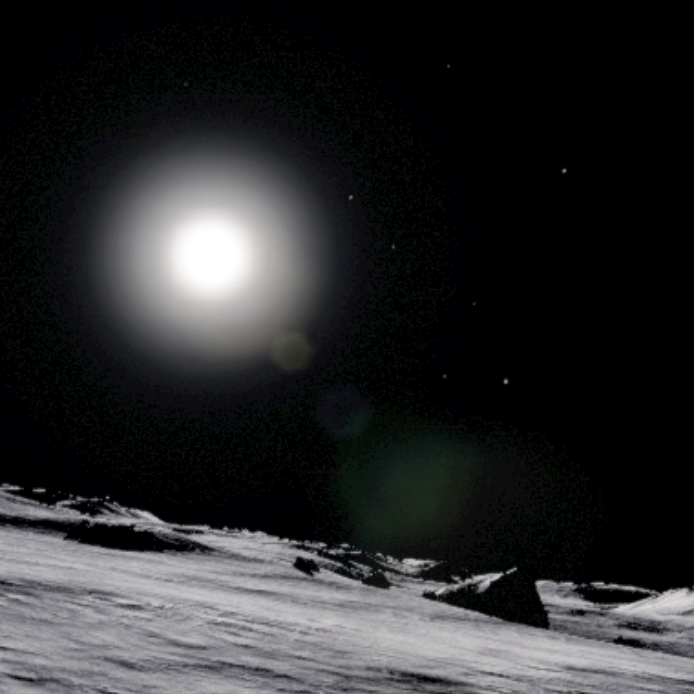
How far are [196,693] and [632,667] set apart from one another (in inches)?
1091

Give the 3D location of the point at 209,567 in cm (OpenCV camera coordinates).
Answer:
(-1236, 1990, 5000)

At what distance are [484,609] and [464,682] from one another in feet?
164

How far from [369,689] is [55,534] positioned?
2074 inches

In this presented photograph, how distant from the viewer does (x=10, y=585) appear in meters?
18.7

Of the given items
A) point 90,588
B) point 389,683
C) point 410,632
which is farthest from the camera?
point 410,632

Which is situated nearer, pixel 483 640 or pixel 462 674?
pixel 462 674

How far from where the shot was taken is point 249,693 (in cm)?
1071

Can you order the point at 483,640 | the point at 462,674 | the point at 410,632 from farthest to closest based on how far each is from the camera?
1. the point at 483,640
2. the point at 410,632
3. the point at 462,674

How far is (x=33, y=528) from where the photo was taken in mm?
56147

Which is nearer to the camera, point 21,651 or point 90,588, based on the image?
point 21,651

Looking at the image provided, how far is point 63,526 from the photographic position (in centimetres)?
5929

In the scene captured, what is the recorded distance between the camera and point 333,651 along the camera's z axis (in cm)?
1745

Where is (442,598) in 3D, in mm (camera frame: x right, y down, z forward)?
(10668, 29072, 65462)

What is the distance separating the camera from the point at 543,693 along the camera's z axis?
55.4ft

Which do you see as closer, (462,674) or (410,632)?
(462,674)

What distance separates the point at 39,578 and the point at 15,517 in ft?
150

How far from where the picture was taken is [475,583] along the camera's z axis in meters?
66.5

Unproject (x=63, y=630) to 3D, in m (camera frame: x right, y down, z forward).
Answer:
(-6.78, 6.85, 13.12)

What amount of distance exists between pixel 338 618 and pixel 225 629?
11.0m

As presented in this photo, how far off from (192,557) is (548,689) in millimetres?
45411

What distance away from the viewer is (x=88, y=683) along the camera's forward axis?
30.7ft

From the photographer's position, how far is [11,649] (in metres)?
10.6
